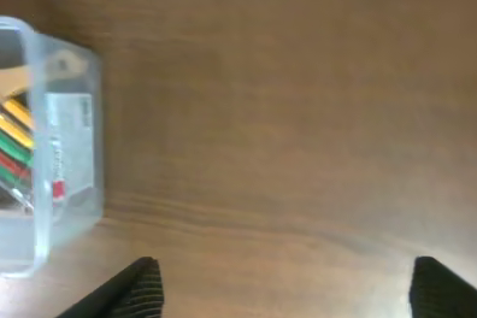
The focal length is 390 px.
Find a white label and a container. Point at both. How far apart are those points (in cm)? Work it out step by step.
White label: at (71, 106), depth ≈ 31.0 cm
Container: at (1, 243), depth ≈ 34.9 cm
Offset in the image plane ≈ 14.8 cm
Depth offset = 34.9 - 31.0 = 3.9 cm
Distance = sqrt(offset in the image plane^2 + depth offset^2) = sqrt(14.8^2 + 3.9^2) = 15.3 cm
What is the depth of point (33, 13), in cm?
36.6
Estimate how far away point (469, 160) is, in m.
0.331
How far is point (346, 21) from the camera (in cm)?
33.3
